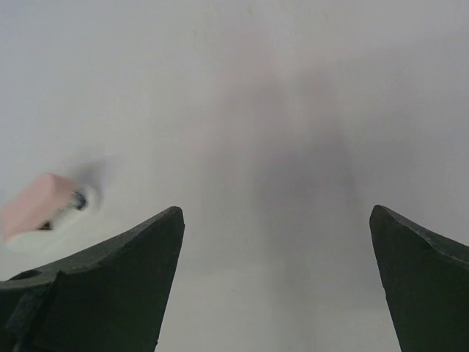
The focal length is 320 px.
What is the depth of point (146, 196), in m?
0.240
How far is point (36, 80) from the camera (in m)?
0.315
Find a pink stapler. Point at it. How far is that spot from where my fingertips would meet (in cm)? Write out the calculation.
Where the fingertips would meet: pixel (276, 212), depth ≈ 14.9 cm
Pink stapler: pixel (54, 203), depth ≈ 21.5 cm
Forward = object depth − fingertip depth = 21.5 − 14.9 = 6.6 cm
Right of the fingertips ≈ -15.4 cm
Down from the fingertips ≈ 0.2 cm
Distance = √(forward² + right² + down²) = √(6.6² + (-15.4)² + 0.2²) = 16.8 cm
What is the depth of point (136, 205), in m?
0.238
